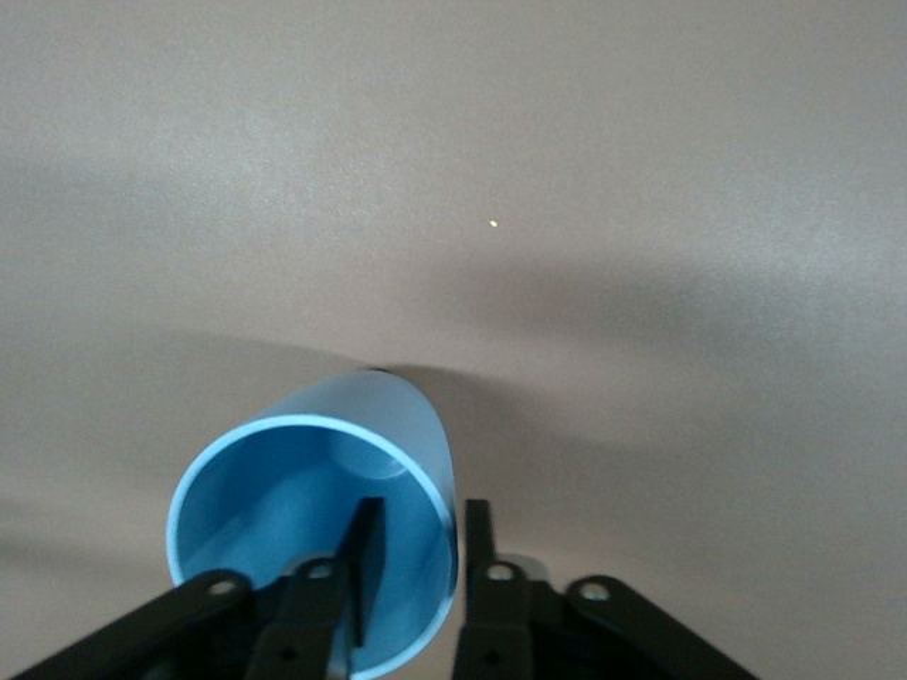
Approach-axis distance from fingertips to the cup located at (319, 510), please. Tell me briefly.
=> Looks like 5.3cm.
Relative to the gripper, is the cup located at (319, 510) on the left? (Y/N)
=> Y.
